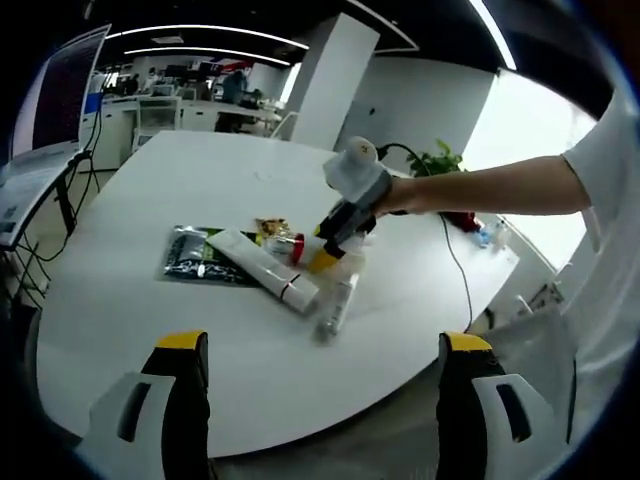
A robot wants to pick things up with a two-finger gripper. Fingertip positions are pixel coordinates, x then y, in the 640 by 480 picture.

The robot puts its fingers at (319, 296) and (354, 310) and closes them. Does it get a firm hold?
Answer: Yes

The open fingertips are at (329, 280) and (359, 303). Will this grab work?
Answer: Yes

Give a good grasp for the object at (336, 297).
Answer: [[322, 297], [350, 310]]

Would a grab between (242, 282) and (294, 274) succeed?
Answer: Yes

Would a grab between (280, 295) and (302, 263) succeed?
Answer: No

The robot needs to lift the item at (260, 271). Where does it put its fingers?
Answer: [[249, 290], [277, 258]]

